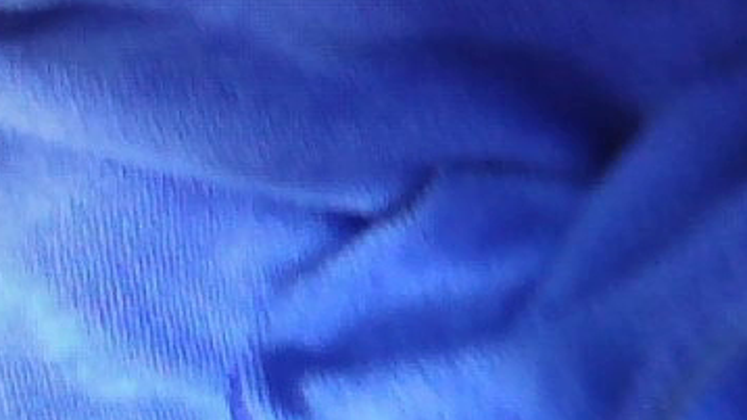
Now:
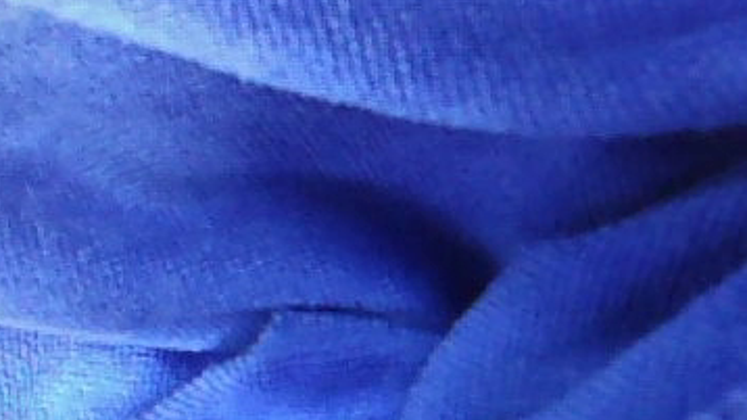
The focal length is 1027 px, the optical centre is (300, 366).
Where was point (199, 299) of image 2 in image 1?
[374, 151]
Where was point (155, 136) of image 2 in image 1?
[340, 5]
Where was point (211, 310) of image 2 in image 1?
[384, 161]
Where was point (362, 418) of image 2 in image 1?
[513, 267]
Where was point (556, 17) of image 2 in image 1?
out of view
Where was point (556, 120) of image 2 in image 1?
out of view
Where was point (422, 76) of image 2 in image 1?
out of view
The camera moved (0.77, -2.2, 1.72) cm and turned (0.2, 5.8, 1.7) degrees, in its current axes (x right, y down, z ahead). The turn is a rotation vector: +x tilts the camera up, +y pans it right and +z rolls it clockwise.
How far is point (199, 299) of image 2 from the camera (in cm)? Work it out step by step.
Same point in image 1: (374, 151)
Lens distortion: small
With the camera's turn undone = (374, 151) rotated by (-0.2, -5.8, -1.7) degrees = (264, 155)
Disparity in y = 155 − 299 = -144 px
Pixels from centre = 155 − 366 = -211 px
Depth = (focal length × move down − pixels from centre × move ahead) / disparity = (1027 × (-2.2) − (-211) × 1.72) / (-144) = (-2259.4 − (-362.92)) / (-144) = -1896.48 / (-144) = 13.2 cm
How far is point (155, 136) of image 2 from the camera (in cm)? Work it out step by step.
Same point in image 1: (340, 5)
Lens distortion: small
With the camera's turn undone = (340, 5) rotated by (-0.2, -5.8, -1.7) degrees = (225, 9)
Disparity in y = 9 − 136 = -127 px
Pixels from centre = 9 − 366 = -357 px
Depth = (focal length × move down − pixels from centre × move ahead) / disparity = (1027 × (-2.2) − (-357) × 1.72) / (-127) = (-2259.4 − (-614.04)) / (-127) = -1645.36 / (-127) = 13.0 cm
